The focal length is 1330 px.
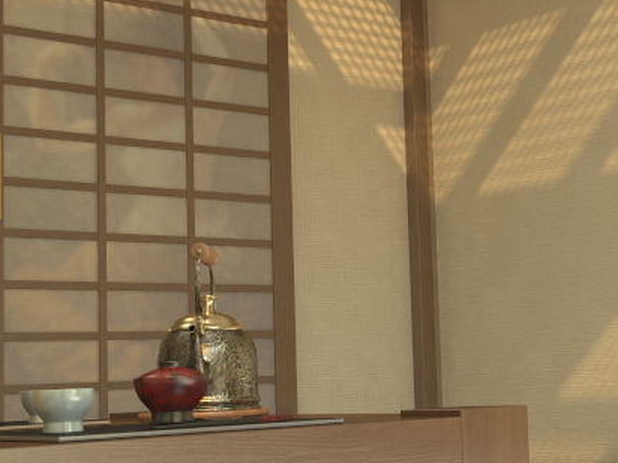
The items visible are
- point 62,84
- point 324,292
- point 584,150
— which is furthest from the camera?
point 324,292

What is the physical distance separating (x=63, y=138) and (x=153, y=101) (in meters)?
0.41

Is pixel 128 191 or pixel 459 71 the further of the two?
pixel 459 71

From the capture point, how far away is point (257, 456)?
1614mm

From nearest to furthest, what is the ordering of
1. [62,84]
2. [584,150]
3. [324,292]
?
[62,84] < [584,150] < [324,292]

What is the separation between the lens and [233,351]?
224cm

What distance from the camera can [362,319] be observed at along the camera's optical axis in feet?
18.9

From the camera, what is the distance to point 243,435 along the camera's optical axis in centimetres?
161

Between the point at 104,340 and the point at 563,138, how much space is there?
78.1 inches

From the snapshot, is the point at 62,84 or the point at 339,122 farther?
the point at 339,122

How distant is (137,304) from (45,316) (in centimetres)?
36

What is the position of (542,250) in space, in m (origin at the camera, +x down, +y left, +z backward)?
(0.08, -0.96, -5.43)

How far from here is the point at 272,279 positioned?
538 centimetres

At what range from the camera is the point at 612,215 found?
513 cm

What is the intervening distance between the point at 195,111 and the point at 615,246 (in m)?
1.72

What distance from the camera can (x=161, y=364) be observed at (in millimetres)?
1806

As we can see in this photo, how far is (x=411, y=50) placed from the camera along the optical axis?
6.00m

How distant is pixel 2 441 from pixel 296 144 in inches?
160

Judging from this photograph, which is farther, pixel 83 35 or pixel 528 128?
pixel 528 128

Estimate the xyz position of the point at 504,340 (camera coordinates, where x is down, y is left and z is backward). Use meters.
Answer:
(0.46, -0.83, -5.59)

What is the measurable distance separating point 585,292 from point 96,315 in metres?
1.89

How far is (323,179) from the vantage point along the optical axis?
5.71 metres

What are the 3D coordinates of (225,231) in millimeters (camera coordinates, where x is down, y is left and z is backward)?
(0, 322, -5279)
